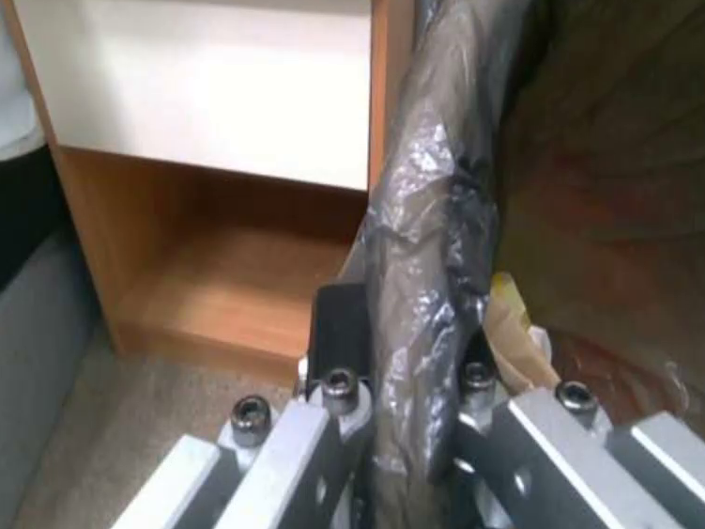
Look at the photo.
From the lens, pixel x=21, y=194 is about 0.489 m away.
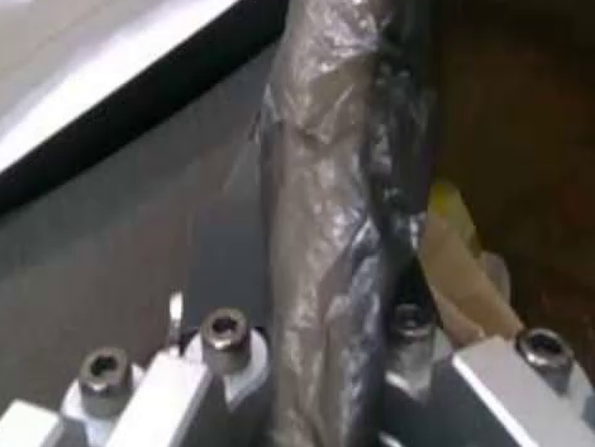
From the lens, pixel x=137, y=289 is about 0.450 m away.
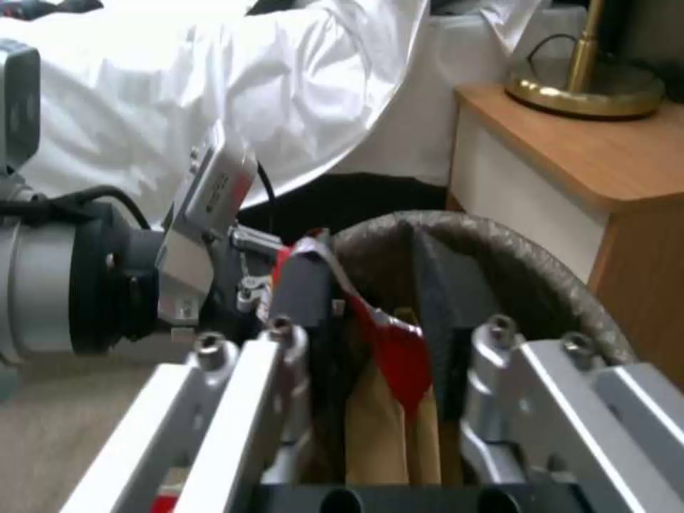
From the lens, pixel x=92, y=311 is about 0.233 m away.
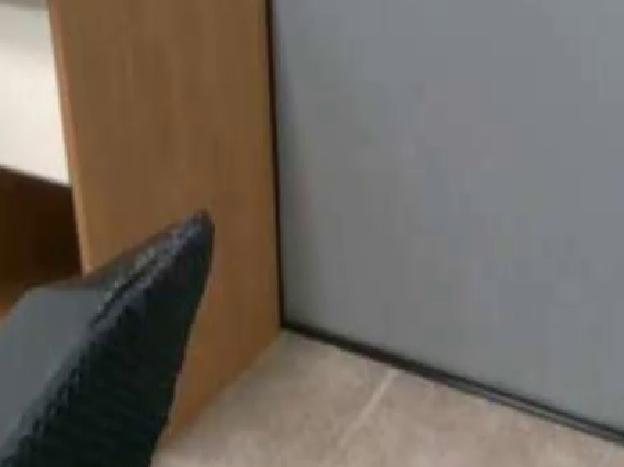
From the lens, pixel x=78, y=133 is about 0.706 m away.
